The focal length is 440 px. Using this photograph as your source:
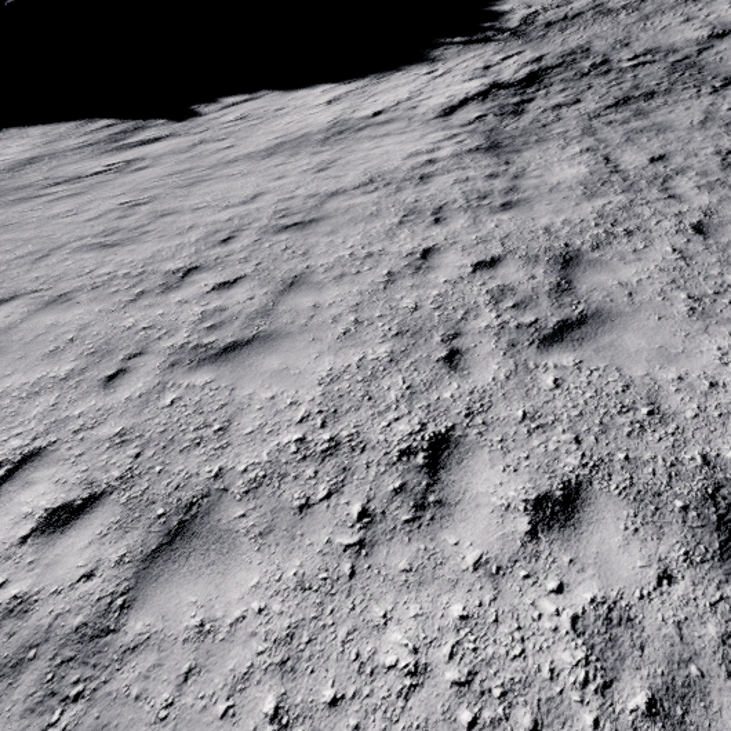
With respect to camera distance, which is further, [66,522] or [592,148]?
[592,148]

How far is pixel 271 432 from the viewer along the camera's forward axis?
4.42 meters

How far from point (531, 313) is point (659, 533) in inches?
116

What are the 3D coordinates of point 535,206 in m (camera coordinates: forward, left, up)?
(8.04, -3.19, 2.99)

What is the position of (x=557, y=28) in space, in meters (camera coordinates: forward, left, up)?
(20.62, -9.39, 16.45)

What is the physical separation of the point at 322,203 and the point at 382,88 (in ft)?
42.0

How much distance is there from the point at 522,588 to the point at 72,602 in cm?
321

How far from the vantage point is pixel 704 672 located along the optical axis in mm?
2474

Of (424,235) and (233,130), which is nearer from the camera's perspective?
(424,235)

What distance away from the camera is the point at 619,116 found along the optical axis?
11.8 metres

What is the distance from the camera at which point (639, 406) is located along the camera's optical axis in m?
4.03

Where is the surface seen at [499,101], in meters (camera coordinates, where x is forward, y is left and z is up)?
(14.83, -4.68, 9.18)

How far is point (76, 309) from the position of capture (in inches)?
282

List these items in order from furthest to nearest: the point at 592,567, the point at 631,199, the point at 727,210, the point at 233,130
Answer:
the point at 233,130 → the point at 631,199 → the point at 727,210 → the point at 592,567

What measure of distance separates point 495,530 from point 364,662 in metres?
1.26

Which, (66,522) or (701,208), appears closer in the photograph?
(66,522)

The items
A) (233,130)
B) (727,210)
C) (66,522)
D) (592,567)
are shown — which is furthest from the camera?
(233,130)

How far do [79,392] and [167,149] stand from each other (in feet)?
49.2

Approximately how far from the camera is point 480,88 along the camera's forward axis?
1631 centimetres

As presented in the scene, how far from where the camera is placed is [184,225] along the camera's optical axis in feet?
32.2

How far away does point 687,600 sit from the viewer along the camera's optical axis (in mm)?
2766

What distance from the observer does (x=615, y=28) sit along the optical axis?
18.8m

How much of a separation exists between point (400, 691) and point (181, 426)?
321 centimetres
